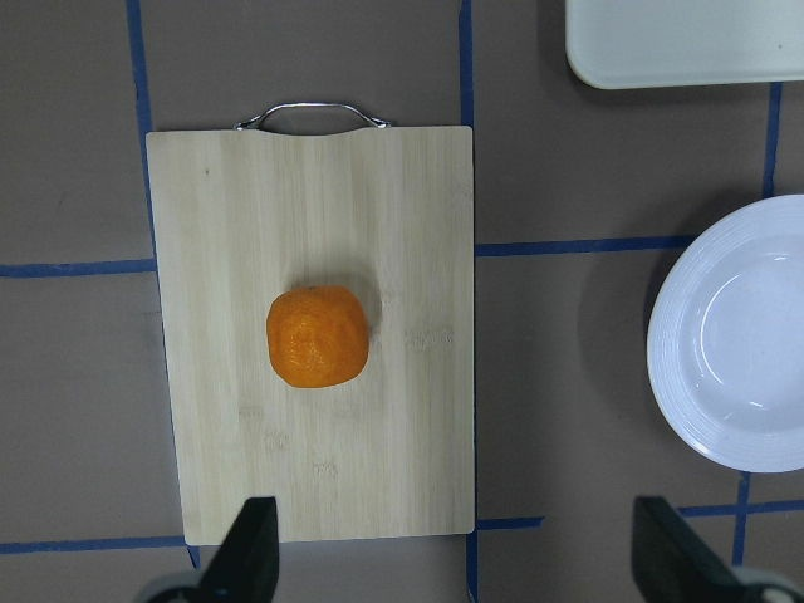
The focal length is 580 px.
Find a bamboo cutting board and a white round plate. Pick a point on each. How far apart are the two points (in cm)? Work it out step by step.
Bamboo cutting board: pixel (264, 214), depth ≈ 43.7 cm
White round plate: pixel (726, 319), depth ≈ 47.5 cm
Gap in the image plane ≈ 37.6 cm
Depth gap = 47.5 − 43.7 = 3.8 cm
Total distance = √(gap in the image plane² + depth gap²) = √(37.6² + 3.8²) = 37.8 cm
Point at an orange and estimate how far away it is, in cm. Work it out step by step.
Location: (317, 325)
Edge pixels: (267, 341), (369, 331)
Size in pixels = √((369 − 267)² + (341 − 331)²) = 102 px
Actual size ≈ 6.9 cm
Depth = focal length × actual size ÷ size in pixels = 580 × 6.9 ÷ 102 = 39.2 cm
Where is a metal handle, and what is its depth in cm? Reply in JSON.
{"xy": [253, 124], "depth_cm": 43.5}
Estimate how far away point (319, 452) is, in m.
0.47
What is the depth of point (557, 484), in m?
0.50
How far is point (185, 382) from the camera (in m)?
0.46
